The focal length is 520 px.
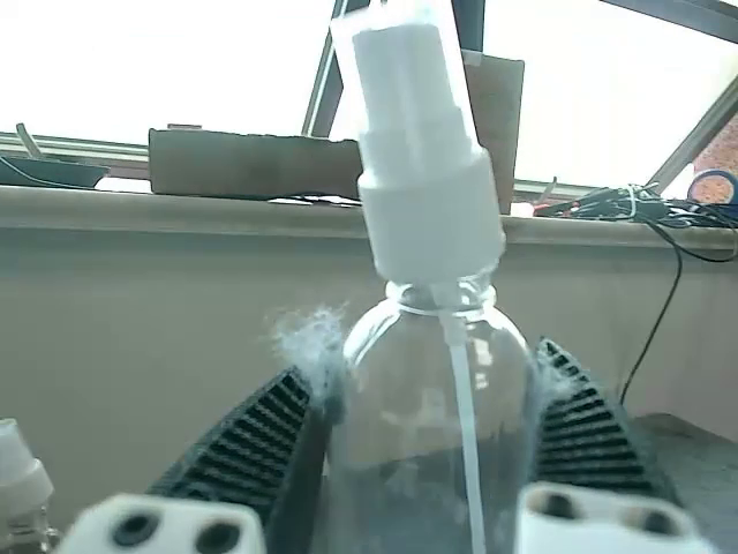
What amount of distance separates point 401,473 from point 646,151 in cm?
111.0

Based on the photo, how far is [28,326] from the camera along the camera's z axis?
0.40 m

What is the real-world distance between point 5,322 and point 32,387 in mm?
54

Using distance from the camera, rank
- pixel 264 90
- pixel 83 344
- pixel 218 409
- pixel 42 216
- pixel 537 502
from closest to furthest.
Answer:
pixel 537 502
pixel 42 216
pixel 83 344
pixel 218 409
pixel 264 90

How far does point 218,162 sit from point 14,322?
0.643 ft

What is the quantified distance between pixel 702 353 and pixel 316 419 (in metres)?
0.79

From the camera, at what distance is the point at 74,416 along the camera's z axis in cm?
41.5

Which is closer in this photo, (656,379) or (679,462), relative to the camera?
(679,462)

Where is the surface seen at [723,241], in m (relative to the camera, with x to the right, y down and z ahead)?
(0.459, -0.043, 0.675)

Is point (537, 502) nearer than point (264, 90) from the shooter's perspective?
Yes

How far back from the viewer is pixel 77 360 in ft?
1.36

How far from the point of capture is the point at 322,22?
32.12 inches

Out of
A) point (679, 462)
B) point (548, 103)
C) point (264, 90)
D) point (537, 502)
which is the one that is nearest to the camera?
point (537, 502)

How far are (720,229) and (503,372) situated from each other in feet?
2.32

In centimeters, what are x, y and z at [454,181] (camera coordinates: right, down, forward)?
(1.5, -1.6, 8.9)

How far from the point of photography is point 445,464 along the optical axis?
0.10 meters

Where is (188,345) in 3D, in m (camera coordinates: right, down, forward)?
(-0.155, 0.060, 0.448)

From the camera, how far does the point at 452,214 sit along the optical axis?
0.09 meters

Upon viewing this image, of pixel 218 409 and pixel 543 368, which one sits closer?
pixel 543 368

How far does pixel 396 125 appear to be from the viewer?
89 millimetres

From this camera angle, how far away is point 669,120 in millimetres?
1015

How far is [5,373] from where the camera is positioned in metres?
0.39

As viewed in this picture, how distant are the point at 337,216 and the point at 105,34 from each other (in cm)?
51.5
